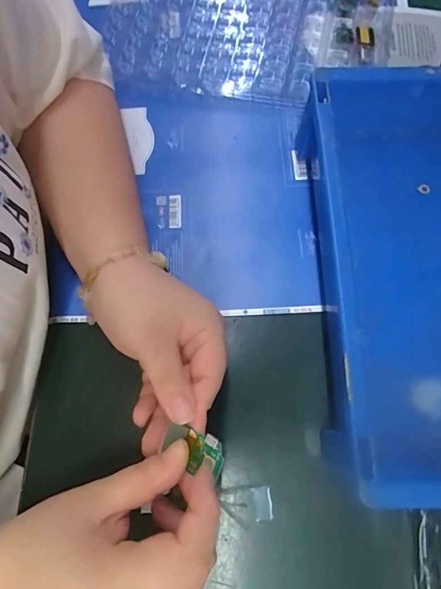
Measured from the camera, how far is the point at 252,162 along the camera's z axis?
0.354 metres

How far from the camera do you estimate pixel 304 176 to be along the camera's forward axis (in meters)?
0.339

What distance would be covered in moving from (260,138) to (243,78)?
64 millimetres

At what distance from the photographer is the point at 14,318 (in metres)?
0.220

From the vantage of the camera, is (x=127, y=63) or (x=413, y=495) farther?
(x=127, y=63)

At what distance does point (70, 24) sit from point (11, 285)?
19.6 cm

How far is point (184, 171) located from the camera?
35.4cm

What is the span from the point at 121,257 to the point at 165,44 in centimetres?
26.9

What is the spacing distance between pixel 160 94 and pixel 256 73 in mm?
96

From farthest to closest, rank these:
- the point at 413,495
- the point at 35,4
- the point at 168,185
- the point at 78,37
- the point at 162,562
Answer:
the point at 168,185 > the point at 78,37 > the point at 35,4 > the point at 413,495 > the point at 162,562

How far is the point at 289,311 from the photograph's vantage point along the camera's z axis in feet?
1.001

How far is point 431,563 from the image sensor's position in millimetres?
232

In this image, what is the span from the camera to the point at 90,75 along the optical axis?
293mm

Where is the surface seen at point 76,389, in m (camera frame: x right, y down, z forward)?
(-0.123, 0.081, 0.313)

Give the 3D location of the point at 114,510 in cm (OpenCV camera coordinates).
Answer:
(-5.4, 11.0, 18.9)

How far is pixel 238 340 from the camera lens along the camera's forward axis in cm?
30.3

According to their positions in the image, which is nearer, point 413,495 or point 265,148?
point 413,495

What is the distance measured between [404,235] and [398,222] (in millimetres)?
12

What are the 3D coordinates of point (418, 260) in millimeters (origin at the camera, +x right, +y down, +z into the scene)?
(160, -27, 311)

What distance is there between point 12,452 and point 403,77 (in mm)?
418

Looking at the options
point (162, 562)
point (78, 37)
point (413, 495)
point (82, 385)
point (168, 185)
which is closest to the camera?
point (162, 562)

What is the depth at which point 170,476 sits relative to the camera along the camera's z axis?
7.79 inches

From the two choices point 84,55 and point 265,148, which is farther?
point 265,148
